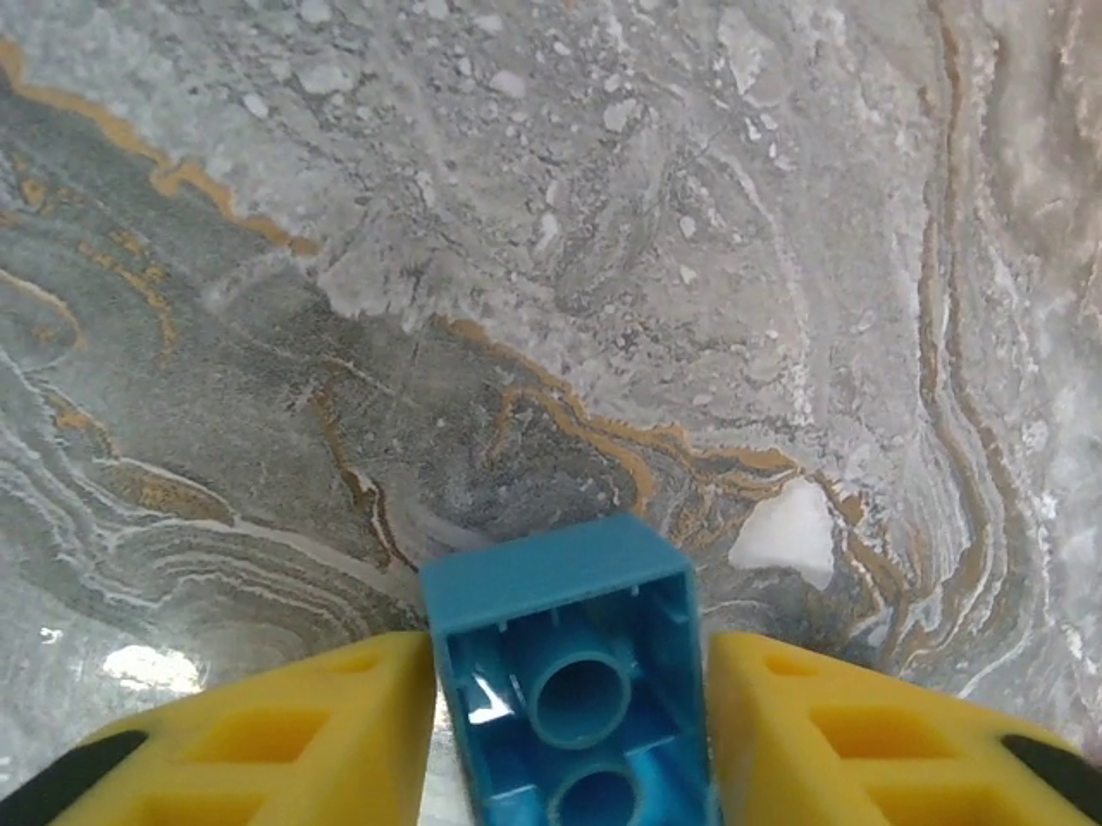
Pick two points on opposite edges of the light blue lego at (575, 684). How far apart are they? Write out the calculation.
Real span ≈ 3.2 cm
Endpoints: (450, 708), (699, 662)
Apparent span = √((699 − 450)² + (708 − 662)²) = 253 px
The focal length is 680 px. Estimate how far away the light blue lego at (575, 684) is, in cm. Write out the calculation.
Distance = focal length × real span / apparent span = 680 × 3.2 / 253 = 8.6 cm
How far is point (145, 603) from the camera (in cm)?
8.7
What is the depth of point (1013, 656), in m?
0.134
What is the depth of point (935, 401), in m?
0.117
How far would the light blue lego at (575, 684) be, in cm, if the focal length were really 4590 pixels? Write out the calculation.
Distance = focal length × real span / apparent span = 4590 × 3.2 / 253 = 58.1 cm
